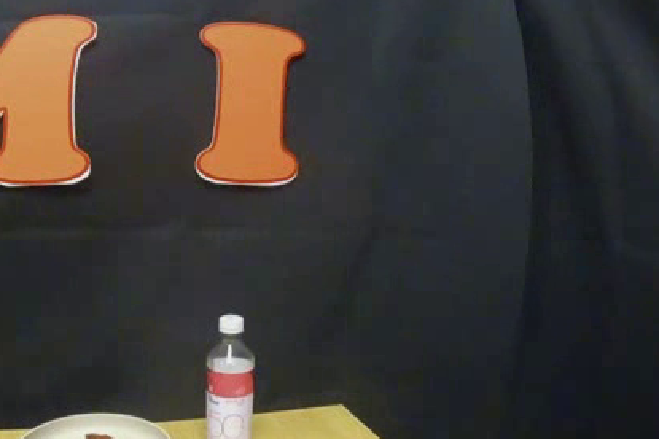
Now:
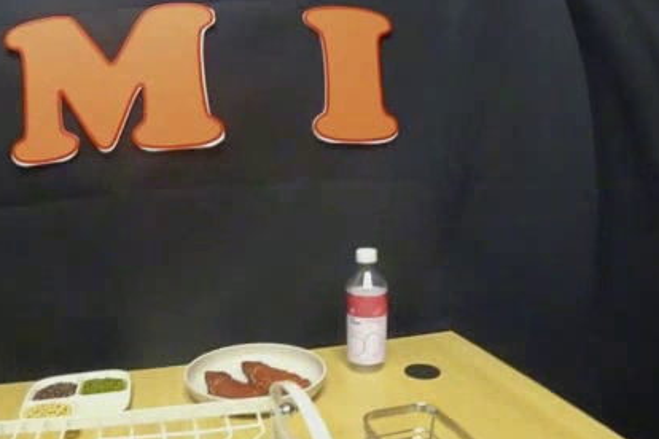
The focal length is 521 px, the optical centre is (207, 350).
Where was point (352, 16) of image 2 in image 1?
[259, 35]
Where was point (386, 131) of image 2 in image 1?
[282, 171]
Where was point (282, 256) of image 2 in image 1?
[144, 311]
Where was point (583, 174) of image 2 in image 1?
[515, 226]
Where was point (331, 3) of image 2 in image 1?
[237, 20]
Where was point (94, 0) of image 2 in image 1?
out of view
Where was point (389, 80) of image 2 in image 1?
[293, 111]
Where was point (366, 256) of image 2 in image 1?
[231, 326]
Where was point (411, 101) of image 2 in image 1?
[317, 136]
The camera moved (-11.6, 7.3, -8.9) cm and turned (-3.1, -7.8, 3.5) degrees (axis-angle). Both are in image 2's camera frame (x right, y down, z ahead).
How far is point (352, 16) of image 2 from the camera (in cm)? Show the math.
In image 1: (259, 35)
Lens distortion: too large to triangulate
Depth by eye: about 68.8 cm
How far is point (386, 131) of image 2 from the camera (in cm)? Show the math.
In image 1: (282, 171)
Lens distortion: too large to triangulate
Depth by eye: about 76.6 cm
